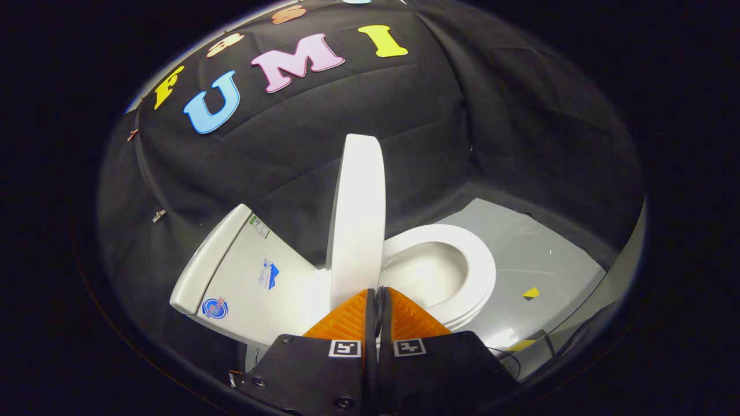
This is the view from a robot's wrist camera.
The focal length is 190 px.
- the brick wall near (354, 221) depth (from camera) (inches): not found
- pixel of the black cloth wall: (323, 127)
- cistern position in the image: (243, 271)
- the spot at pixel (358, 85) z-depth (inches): 21.7
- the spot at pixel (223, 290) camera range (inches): 8.4
